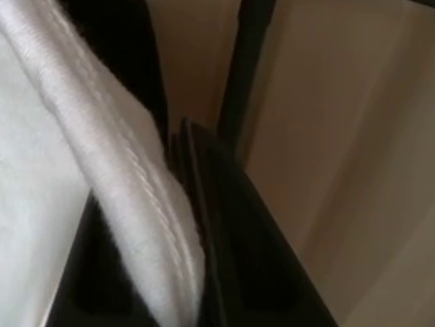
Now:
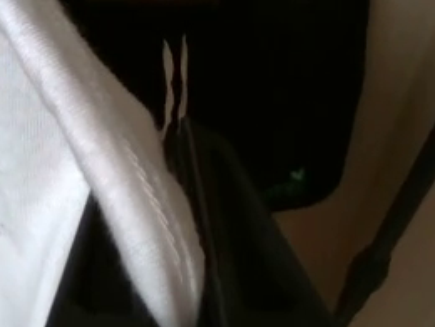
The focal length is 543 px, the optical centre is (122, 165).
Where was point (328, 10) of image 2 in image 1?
[125, 53]
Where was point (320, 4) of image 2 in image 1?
[116, 48]
